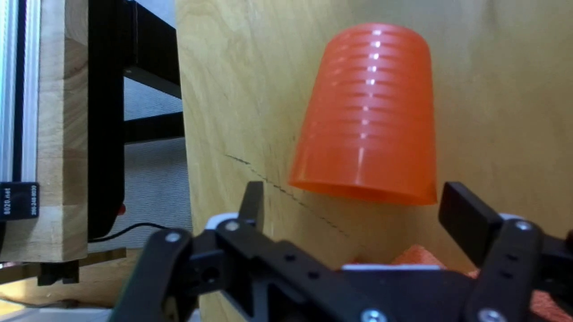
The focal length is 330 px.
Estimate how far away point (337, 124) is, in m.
0.150
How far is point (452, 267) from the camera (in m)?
0.189
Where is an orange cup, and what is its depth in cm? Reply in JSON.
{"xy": [365, 111], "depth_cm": 14.7}
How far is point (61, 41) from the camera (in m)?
0.358
